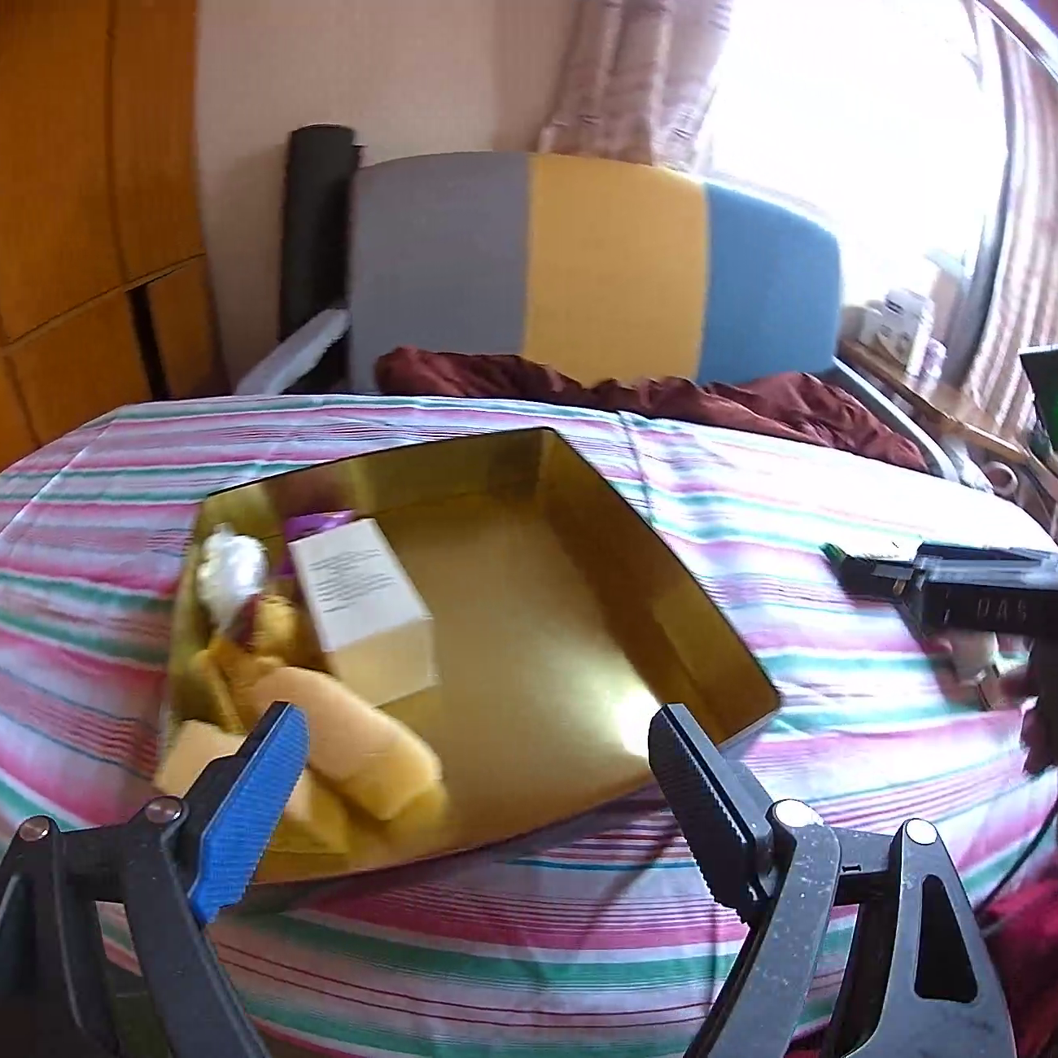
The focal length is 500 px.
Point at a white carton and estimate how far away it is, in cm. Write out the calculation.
Location: (373, 622)
Endpoints: (315, 630), (419, 595)
Size in the image = √((419 - 315)² + (630 - 595)²) = 110 px
Real size ≈ 5.3 cm
Depth = focal length · real size / size in the image = 500 · 5.3 / 110 = 24.1 cm
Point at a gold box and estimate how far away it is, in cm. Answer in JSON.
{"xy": [571, 622], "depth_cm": 30.1}
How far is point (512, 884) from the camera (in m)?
0.186
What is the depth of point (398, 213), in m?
0.848
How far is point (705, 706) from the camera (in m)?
0.253
